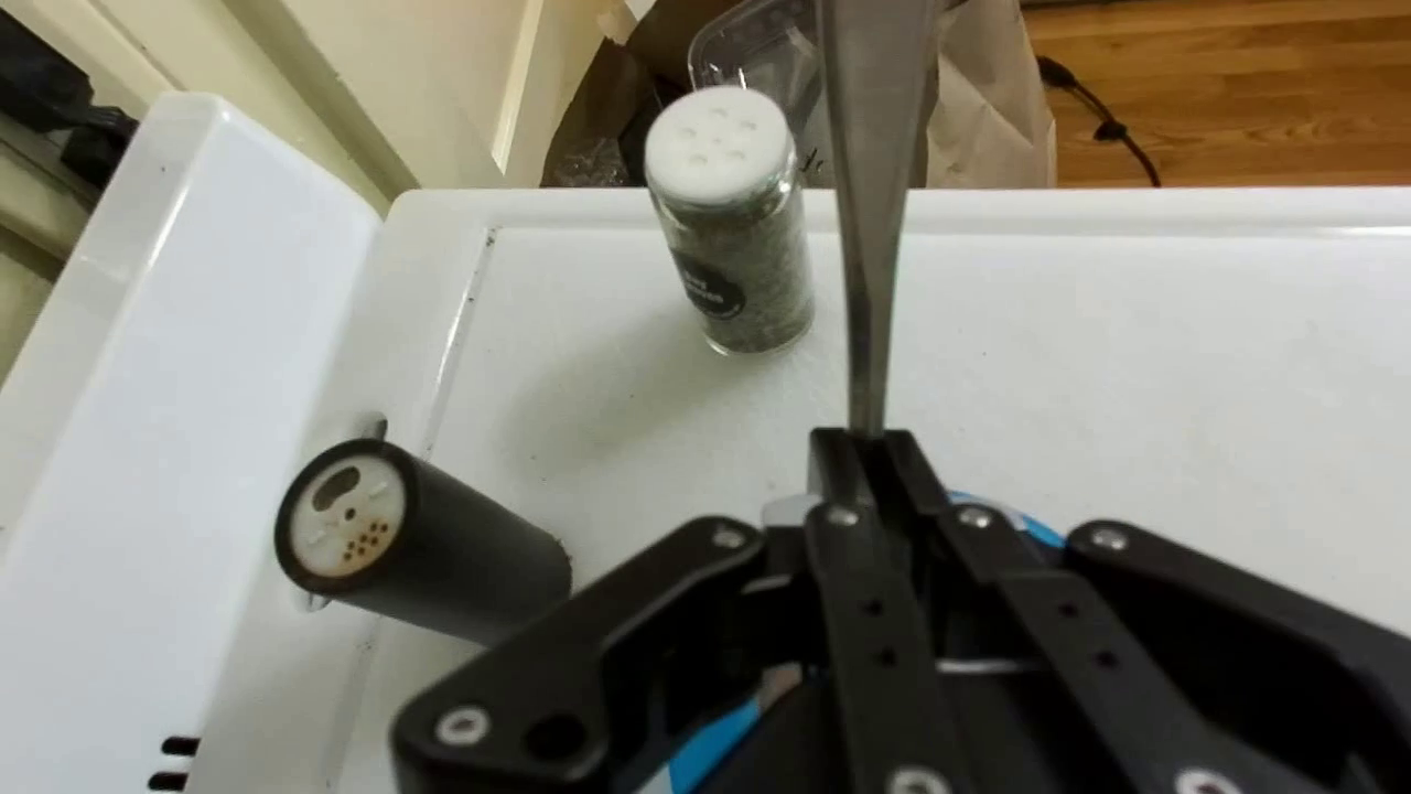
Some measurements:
How broad is the white-capped jar? No need to be exact.
4 centimeters.

How far is the white-capped jar from where the picture was taken? No need to be exact.
24 centimeters.

